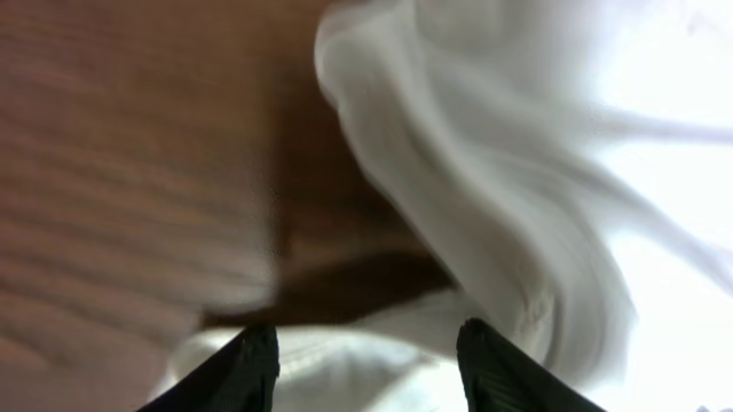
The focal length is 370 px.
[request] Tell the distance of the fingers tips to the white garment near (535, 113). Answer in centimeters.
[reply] 8.5 centimetres
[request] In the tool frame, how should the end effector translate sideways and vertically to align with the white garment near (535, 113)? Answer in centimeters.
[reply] 5.3 centimetres to the right; 4.7 centimetres up
